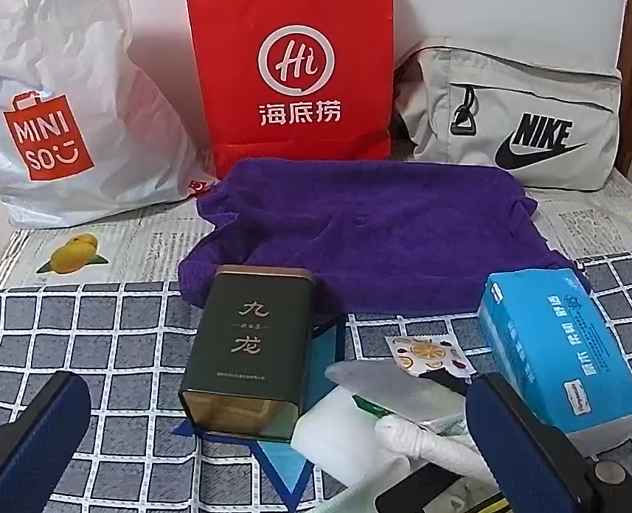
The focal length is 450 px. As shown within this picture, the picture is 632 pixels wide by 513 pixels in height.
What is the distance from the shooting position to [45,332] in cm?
36.0

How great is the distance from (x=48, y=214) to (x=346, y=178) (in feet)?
1.20

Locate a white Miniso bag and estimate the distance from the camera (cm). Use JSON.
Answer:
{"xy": [50, 88], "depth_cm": 36.3}

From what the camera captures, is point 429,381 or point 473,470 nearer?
point 473,470

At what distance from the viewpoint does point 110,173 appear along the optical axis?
17.55 inches

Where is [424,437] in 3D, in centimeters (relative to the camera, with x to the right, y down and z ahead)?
(6.3, 10.2, 23.8)

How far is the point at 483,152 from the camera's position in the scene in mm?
532

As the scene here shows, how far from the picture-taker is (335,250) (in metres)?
0.45

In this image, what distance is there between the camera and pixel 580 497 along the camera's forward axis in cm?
6.2

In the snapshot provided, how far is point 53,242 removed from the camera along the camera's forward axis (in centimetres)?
47.3

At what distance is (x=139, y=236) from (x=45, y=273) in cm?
11.7

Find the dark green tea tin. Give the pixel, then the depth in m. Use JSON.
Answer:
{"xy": [250, 350], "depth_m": 0.293}

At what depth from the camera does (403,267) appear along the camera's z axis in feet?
1.43

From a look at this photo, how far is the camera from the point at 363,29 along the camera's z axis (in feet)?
1.50

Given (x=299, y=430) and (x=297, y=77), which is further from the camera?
(x=297, y=77)

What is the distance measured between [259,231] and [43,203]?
26.2cm

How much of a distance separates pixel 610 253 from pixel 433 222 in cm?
23.3

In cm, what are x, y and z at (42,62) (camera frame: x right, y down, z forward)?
(-26.0, -18.8, 34.9)

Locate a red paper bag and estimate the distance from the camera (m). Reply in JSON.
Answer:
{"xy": [290, 59], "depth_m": 0.471}

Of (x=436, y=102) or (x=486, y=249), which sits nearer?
(x=486, y=249)
